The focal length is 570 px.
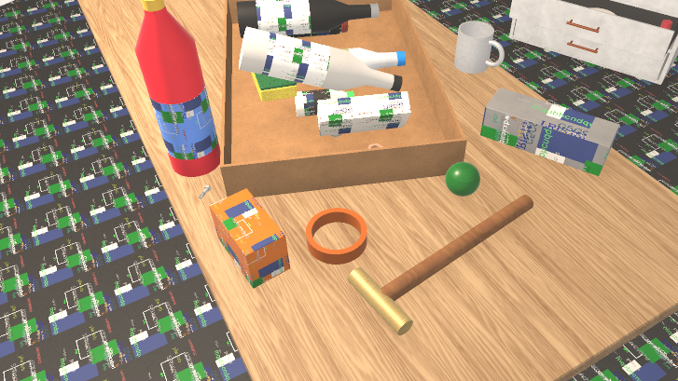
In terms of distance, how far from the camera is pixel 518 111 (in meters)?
0.99

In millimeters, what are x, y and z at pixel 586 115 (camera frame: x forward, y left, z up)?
(976, -430, 130)

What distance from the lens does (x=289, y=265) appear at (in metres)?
0.84

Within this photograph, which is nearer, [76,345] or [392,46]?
[392,46]

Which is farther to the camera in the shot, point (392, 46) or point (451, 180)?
point (392, 46)

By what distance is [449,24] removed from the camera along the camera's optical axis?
2.78 m

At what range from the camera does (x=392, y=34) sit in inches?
51.67

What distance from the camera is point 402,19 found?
4.210ft

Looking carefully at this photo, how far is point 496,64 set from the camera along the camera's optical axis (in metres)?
1.17

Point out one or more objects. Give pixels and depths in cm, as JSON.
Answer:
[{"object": "bottle", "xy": [299, 14], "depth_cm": 119.2}, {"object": "box", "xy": [250, 238], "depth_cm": 79.3}]

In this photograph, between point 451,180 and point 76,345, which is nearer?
point 451,180

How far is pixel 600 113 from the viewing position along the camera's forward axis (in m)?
2.25

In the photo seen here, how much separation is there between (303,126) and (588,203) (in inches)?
20.56

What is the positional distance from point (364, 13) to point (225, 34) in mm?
300

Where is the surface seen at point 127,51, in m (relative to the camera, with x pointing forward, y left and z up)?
(1.298, 0.477, 0.314)

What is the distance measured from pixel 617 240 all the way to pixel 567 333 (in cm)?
19.8

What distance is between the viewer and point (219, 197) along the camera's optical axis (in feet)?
3.14

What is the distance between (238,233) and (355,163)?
237 millimetres
